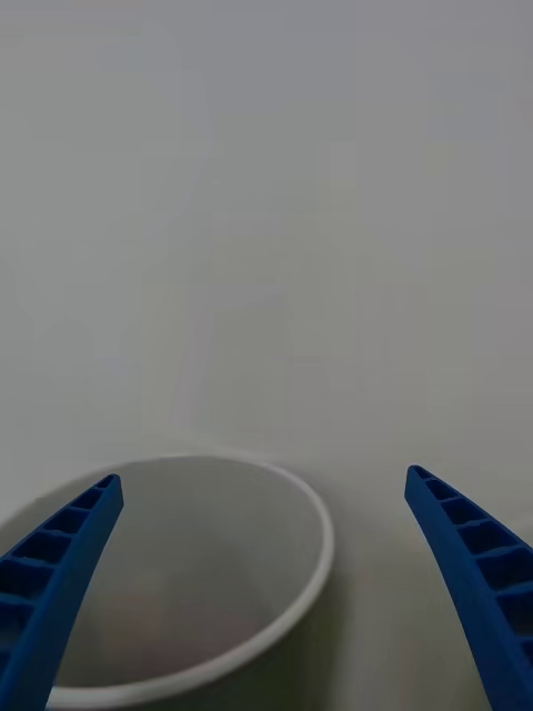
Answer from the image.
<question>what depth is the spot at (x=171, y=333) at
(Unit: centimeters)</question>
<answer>~34.0 cm</answer>
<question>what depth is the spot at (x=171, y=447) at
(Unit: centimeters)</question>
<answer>~36.6 cm</answer>
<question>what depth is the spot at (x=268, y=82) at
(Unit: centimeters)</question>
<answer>~26.7 cm</answer>
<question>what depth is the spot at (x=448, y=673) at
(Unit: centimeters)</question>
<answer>~30.2 cm</answer>
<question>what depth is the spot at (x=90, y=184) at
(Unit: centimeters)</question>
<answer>~34.2 cm</answer>
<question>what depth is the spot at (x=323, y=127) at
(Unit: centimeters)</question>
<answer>~25.7 cm</answer>
